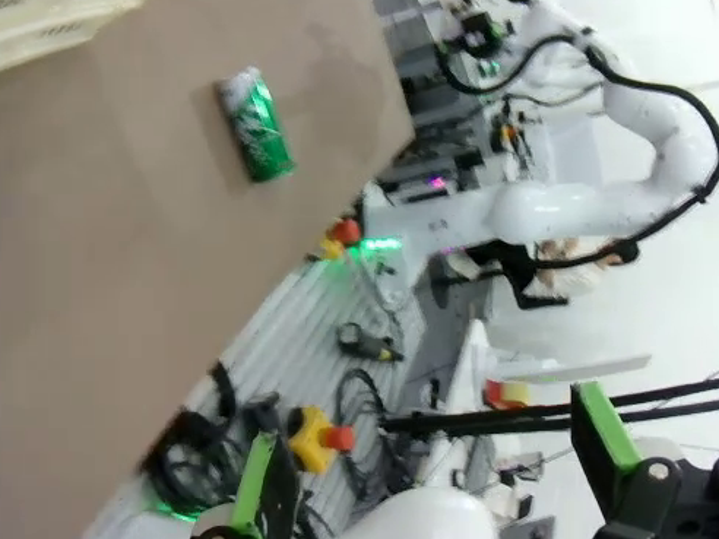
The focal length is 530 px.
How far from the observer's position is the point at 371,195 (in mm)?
1205

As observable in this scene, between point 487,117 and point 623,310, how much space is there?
1.51 metres

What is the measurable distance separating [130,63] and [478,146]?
2.31m

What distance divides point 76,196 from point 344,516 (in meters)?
0.74

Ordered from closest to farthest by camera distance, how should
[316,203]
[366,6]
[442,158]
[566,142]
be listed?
[316,203] → [366,6] → [566,142] → [442,158]

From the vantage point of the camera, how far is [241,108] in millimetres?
605

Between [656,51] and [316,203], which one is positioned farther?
[656,51]

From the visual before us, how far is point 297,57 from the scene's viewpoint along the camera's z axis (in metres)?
0.81

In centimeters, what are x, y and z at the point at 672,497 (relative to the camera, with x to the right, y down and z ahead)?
(6.6, 4.9, 9.2)

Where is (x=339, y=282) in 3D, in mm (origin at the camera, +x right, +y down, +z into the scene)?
(-39, 26, 1043)

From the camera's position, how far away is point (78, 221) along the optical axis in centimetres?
40.7

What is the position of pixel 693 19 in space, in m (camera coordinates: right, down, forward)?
(2.451, -1.844, 3.058)

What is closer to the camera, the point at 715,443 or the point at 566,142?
the point at 715,443

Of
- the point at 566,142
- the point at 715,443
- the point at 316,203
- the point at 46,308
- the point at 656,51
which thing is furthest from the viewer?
the point at 656,51

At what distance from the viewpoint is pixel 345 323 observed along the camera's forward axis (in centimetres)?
104.4

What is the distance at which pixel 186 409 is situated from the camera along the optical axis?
0.63 meters

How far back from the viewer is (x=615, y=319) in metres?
3.00

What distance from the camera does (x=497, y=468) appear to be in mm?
1426

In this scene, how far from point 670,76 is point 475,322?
10.568ft

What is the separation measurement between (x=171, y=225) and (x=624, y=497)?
50.0cm

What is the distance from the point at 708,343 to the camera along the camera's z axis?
96.70 inches

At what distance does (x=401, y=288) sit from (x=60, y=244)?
85.7 cm

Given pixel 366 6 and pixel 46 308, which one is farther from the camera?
pixel 366 6
